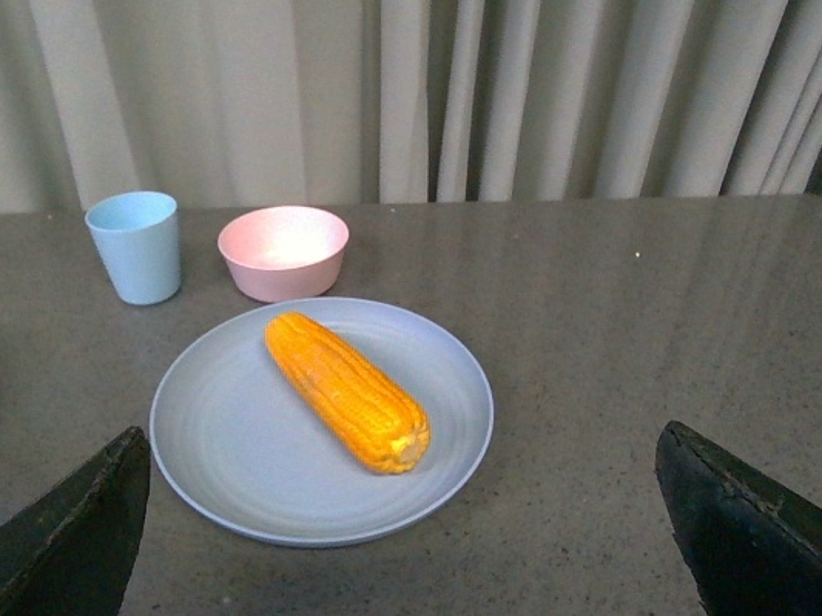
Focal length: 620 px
[request] To get the plate @ x=242, y=450 out of the picture by the longest sideways route, do I slide it left or right?
[reply] Right.
[request] Pushing it toward the image centre, which direction does the plate @ x=242, y=450 go: right or left?
[reply] Right.
